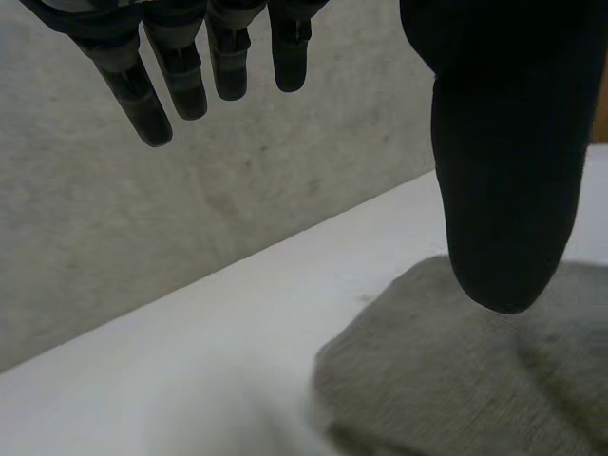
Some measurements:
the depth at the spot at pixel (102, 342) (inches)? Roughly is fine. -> 20
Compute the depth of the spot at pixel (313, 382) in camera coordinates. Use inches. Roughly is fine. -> 14
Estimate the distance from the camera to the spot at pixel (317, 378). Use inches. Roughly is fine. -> 14
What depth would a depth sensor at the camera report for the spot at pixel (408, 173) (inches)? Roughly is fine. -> 33
